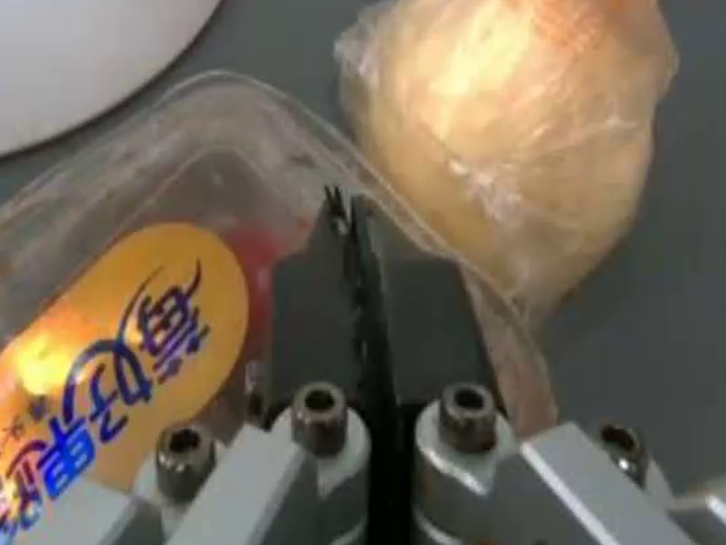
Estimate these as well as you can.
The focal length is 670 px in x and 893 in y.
Check whether the distance from the camera to point (679, 211) is below 9 cm.
nope
I'm checking: point (82, 93) further than 9 cm from the camera?
yep
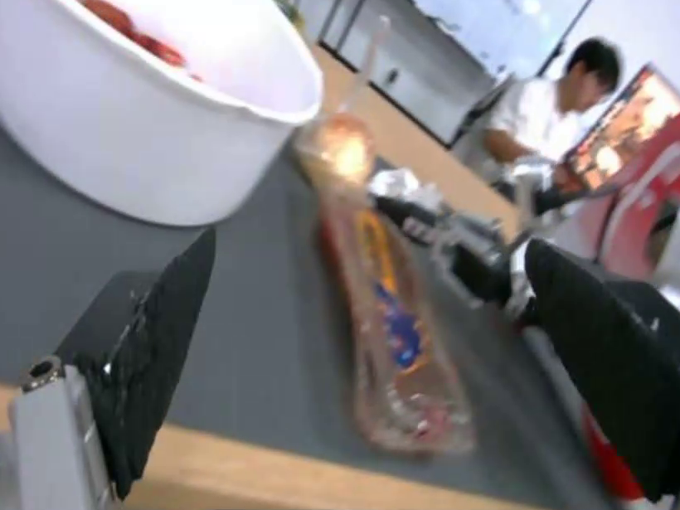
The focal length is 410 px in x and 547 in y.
Check whether the distance from the camera to point (303, 166) is below 60 cm.
yep
I'm checking: point (397, 275) further than 60 cm from the camera?
nope
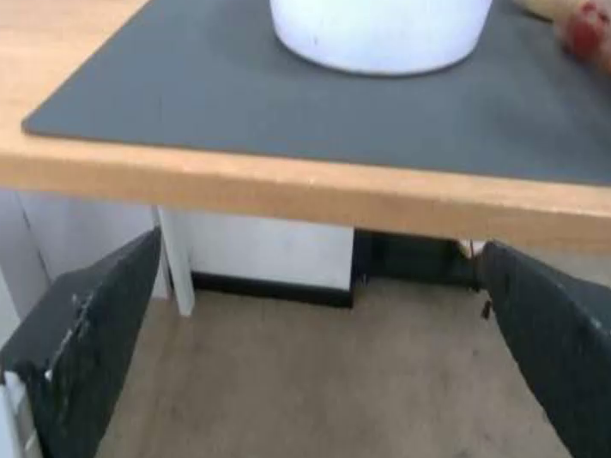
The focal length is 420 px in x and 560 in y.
Check whether the distance from the camera to point (343, 422) is below 70 cm.
nope
I'm checking: point (230, 340) further than 66 cm from the camera?
yep
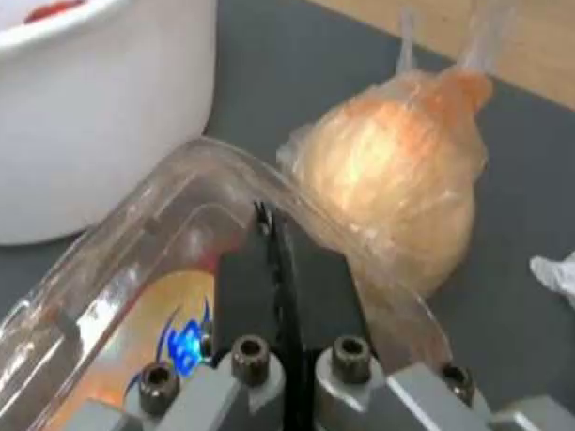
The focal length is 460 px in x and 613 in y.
Check whether the distance from the camera to point (518, 95) is below 60 cm.
yep
I'm checking: point (69, 115) further than 9 cm from the camera?
yep
